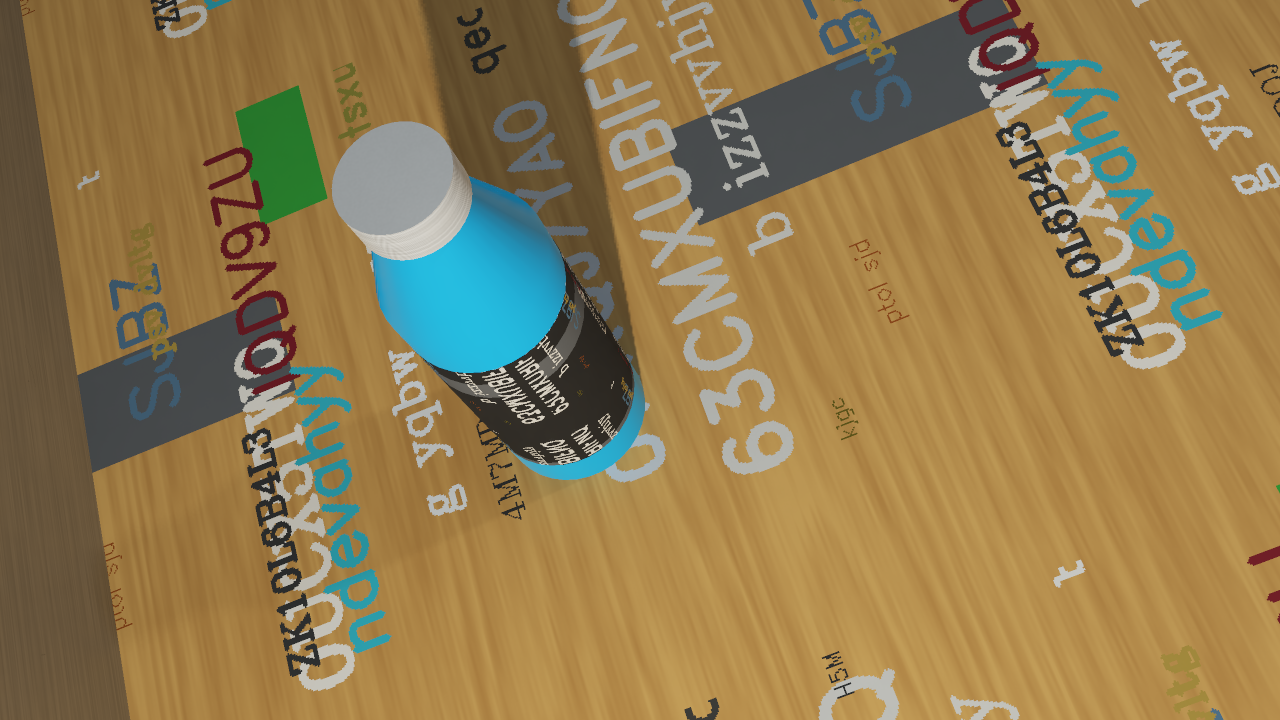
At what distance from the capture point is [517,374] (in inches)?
15.33

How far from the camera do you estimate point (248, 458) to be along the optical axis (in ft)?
1.631

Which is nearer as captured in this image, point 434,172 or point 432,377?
point 434,172

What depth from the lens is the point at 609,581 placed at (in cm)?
45.0

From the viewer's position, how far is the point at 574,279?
0.399 metres

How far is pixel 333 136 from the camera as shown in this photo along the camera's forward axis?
1.777 ft

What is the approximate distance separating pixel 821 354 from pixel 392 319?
0.494ft

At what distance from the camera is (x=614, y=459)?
463 millimetres

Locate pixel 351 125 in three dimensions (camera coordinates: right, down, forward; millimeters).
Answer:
(-107, -87, 542)

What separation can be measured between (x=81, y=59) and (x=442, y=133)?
16.7 centimetres

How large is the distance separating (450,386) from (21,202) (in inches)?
9.01

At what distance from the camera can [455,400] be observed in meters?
0.487

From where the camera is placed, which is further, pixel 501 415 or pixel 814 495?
pixel 814 495

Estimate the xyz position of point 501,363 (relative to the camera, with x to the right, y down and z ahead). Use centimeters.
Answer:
(-3.6, 0.1, 38.1)

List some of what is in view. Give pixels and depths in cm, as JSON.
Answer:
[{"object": "bottle", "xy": [489, 302], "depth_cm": 36.2}]

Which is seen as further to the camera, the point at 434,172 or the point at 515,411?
the point at 515,411

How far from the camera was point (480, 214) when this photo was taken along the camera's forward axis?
35.3 cm
